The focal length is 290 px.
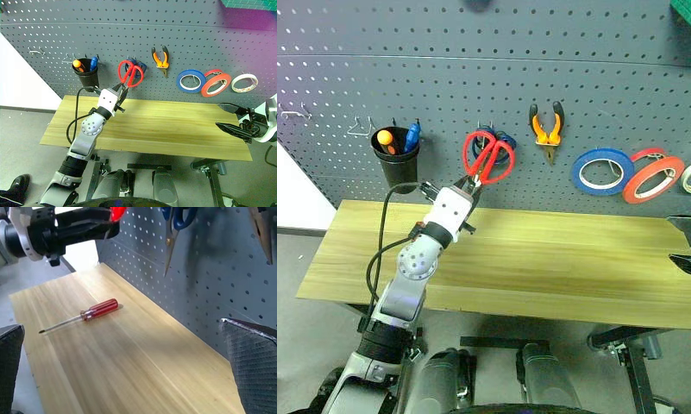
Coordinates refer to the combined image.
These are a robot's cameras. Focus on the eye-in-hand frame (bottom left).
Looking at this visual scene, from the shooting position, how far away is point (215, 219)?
1.228 ft

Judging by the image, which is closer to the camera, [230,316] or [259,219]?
[259,219]

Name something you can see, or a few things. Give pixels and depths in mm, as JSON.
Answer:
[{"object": "red-handled screwdriver", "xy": [82, 315], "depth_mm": 606}]

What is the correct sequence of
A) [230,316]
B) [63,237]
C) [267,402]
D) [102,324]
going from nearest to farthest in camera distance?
[267,402], [63,237], [230,316], [102,324]

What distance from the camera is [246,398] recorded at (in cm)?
9.3

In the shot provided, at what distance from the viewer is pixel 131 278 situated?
2.285 feet

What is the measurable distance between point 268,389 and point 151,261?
0.503 m

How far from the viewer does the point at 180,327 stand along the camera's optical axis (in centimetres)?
55.0

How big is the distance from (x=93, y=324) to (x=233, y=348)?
0.509m

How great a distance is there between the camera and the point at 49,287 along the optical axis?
763 millimetres

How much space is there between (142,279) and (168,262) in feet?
0.652

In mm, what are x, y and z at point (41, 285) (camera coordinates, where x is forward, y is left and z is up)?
(778, 268, 71)

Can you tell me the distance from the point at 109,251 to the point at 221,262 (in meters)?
0.431

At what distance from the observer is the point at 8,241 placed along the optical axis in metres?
0.359

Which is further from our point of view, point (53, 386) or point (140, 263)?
point (140, 263)

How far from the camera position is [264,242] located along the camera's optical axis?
0.299 m

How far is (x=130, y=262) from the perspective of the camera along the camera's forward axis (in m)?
0.669

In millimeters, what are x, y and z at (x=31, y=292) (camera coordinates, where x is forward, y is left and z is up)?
(753, 288, 49)
